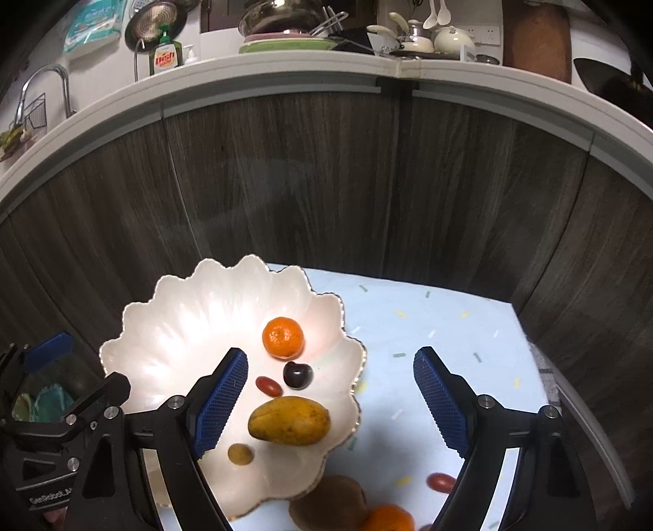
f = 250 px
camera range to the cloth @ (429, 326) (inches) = 12.1
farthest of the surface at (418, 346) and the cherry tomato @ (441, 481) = surface at (418, 346)
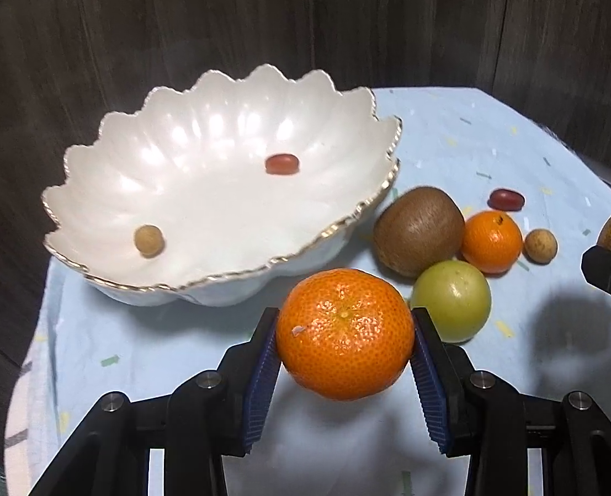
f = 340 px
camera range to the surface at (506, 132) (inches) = 13.5
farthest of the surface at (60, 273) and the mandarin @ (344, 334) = surface at (60, 273)
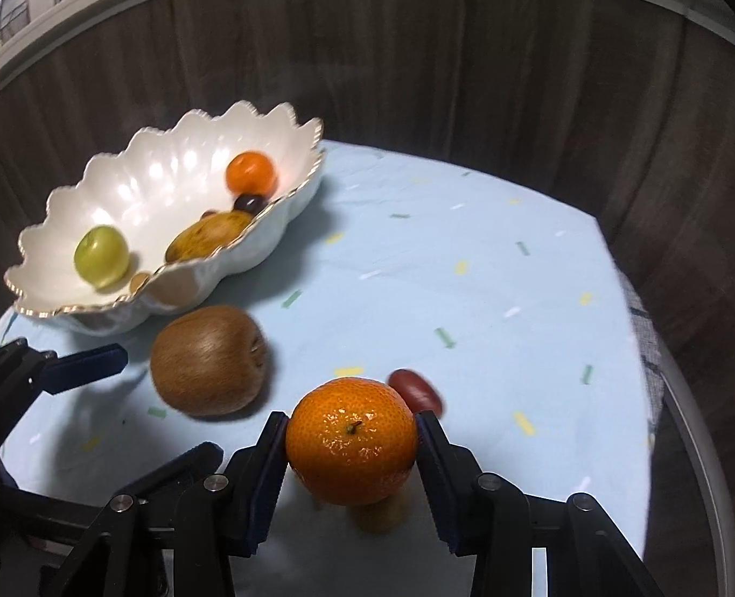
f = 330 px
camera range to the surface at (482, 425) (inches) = 6.1
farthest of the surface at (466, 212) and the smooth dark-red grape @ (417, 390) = surface at (466, 212)
